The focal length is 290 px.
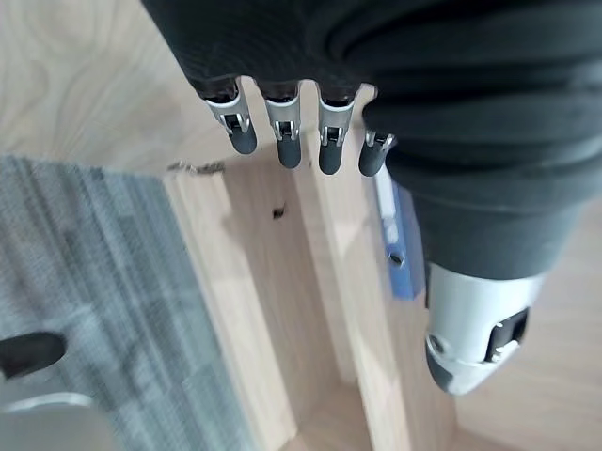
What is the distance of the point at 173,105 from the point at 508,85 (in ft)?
1.029

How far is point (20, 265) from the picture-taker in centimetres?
48.1

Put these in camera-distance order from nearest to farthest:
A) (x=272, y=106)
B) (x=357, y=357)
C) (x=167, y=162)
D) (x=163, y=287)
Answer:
(x=272, y=106) → (x=357, y=357) → (x=167, y=162) → (x=163, y=287)

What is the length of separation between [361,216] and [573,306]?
0.432 metres

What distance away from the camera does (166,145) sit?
0.414 meters

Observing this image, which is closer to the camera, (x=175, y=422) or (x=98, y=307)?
(x=98, y=307)

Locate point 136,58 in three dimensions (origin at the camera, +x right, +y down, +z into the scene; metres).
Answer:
(-0.123, -0.132, 0.208)

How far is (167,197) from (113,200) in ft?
0.341

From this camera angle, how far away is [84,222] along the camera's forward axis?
54.5 cm

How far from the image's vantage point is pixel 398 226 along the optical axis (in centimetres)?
43.8

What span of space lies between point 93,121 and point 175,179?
283mm

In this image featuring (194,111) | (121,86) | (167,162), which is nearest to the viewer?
(121,86)

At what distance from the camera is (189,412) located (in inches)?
27.19

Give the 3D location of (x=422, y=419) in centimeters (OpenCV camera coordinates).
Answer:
(22.0, 34.0, 56.1)

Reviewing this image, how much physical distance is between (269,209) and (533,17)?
2.429ft

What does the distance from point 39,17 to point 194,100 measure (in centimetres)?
12.2

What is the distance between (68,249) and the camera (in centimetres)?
52.8

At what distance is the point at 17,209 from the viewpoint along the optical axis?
1.569 ft

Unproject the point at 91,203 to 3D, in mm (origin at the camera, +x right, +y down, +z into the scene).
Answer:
(-413, -76, 554)

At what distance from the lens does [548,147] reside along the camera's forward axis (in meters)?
0.042

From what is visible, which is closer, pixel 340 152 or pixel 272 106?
pixel 272 106

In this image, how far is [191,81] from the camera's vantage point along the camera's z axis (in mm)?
92

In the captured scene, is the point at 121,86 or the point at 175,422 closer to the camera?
the point at 121,86
